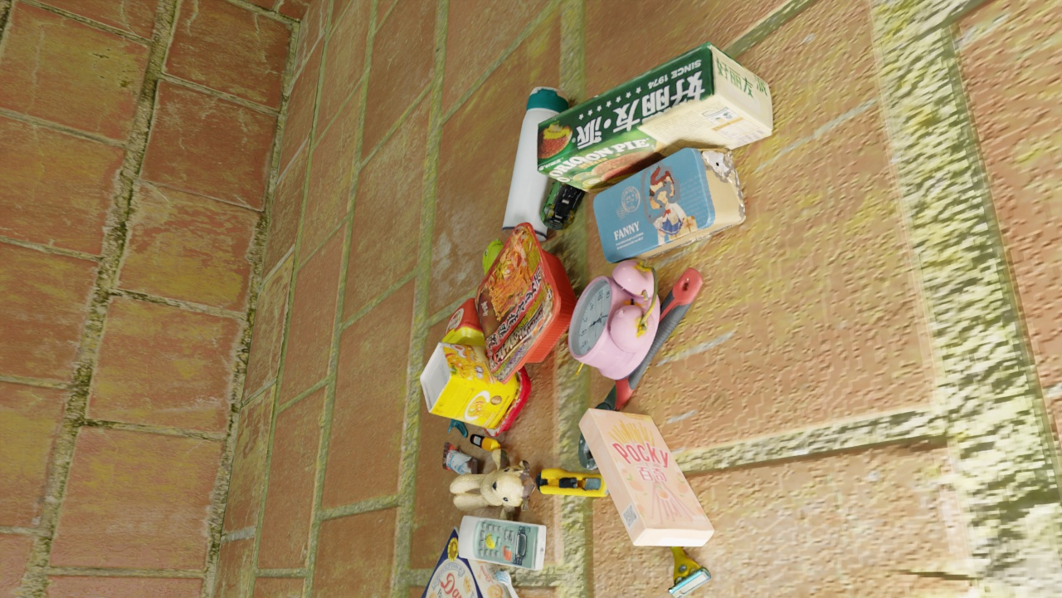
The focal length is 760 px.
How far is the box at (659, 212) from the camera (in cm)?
83.6
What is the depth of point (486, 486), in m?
1.00
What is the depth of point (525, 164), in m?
1.08
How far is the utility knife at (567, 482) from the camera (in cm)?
91.4
